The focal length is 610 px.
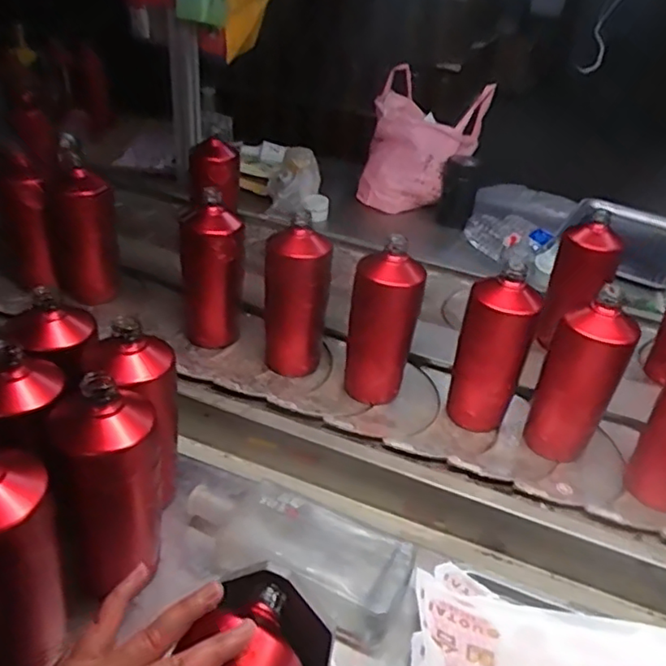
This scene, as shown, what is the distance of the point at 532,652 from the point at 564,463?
9.68 inches

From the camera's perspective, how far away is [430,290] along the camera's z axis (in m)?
1.058

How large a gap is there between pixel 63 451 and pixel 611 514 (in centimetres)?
56.0

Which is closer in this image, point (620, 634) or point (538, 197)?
point (620, 634)

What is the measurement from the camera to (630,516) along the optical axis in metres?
0.673

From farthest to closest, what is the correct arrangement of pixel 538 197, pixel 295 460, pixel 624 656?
pixel 538 197, pixel 295 460, pixel 624 656

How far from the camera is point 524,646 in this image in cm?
54.9

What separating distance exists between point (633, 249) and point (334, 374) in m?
0.963

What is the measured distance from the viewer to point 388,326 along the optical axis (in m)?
0.726

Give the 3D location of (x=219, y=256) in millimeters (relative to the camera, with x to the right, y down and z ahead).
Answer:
(-144, -97, 776)

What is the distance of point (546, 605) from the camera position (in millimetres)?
590

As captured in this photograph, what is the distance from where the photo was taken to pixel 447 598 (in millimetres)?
571

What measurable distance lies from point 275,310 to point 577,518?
433 millimetres

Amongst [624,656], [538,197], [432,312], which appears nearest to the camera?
[624,656]

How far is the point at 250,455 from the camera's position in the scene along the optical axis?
0.764 m

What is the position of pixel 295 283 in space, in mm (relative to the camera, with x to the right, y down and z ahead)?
(-47, -61, 757)

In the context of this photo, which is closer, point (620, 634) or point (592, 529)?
point (620, 634)

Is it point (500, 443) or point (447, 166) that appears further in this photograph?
point (447, 166)

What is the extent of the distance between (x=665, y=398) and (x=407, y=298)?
0.985ft

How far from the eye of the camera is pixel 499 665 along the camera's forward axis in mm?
531

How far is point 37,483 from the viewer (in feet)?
1.412

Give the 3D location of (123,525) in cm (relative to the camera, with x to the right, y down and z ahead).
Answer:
(-17.1, 15.8, 49.9)

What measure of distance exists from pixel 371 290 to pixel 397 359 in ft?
0.319
